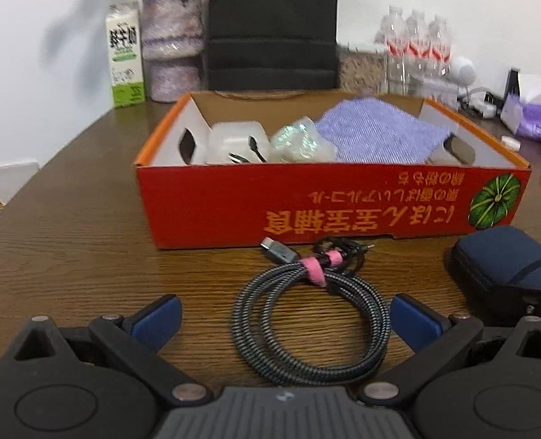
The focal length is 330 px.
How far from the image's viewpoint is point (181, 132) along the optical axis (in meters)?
0.316

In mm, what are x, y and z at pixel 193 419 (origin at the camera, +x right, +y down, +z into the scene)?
(-14, 37, 51)

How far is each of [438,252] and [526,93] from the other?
60.0cm

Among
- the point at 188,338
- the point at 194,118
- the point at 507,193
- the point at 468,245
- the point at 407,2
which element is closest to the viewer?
the point at 188,338

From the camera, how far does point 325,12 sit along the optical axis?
1.780 feet

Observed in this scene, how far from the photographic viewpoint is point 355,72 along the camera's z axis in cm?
62.0

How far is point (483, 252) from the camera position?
20.2 centimetres

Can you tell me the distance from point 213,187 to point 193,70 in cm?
51.7

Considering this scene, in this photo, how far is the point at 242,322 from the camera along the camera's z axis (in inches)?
7.08

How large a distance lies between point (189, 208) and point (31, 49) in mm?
844

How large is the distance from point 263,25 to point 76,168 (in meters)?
0.434

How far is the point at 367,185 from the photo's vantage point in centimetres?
22.1

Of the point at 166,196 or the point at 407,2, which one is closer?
the point at 166,196

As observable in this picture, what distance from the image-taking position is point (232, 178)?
21.2 cm

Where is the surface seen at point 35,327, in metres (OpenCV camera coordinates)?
(-0.071, 0.032, 0.076)

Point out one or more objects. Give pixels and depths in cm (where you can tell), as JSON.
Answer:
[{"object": "coiled braided cable", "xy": [311, 319]}, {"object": "black paper bag", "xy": [272, 19], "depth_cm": 55.5}, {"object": "milk carton", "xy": [125, 54], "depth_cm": 58.4}, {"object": "red cardboard box", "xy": [333, 207], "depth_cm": 23.1}]

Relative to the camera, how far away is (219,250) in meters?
0.250

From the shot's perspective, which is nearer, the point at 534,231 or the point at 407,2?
the point at 534,231
